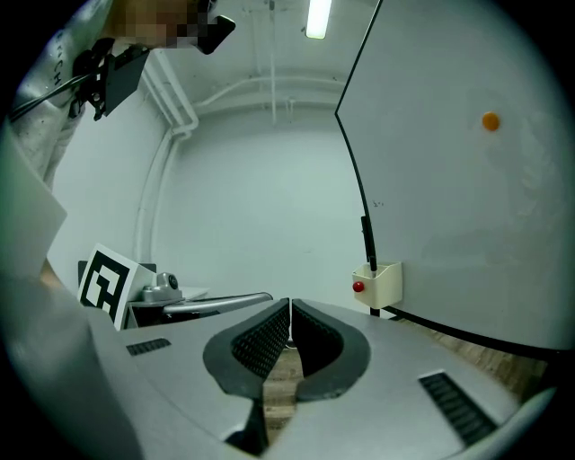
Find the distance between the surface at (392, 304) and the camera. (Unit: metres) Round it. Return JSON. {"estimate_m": 0.3}
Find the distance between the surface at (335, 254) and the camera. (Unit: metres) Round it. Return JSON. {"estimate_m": 1.7}
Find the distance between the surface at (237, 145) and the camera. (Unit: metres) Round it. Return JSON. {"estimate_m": 1.8}
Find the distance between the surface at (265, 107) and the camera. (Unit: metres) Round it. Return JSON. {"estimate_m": 2.0}
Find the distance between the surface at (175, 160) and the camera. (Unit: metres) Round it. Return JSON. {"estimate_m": 1.7}
